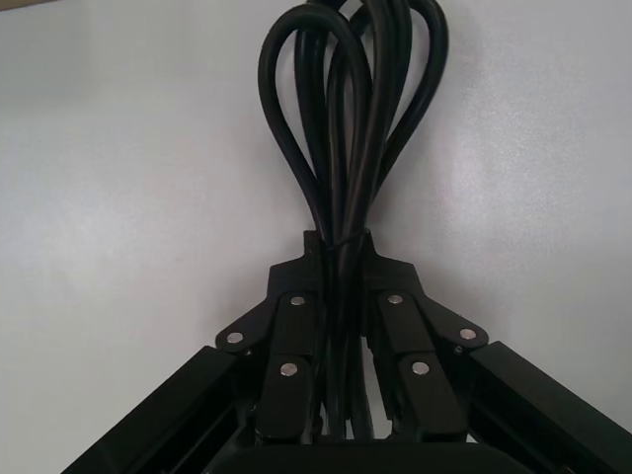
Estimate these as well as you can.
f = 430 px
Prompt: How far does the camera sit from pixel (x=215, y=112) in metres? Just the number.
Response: 0.174

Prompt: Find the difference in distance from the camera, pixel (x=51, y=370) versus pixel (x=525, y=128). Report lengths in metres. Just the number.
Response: 0.030

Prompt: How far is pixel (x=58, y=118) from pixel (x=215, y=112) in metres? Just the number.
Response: 0.067

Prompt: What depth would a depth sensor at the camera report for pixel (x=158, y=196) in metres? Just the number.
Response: 0.180

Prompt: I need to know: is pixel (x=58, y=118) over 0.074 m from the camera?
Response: Yes.

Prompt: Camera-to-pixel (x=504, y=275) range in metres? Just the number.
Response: 0.174

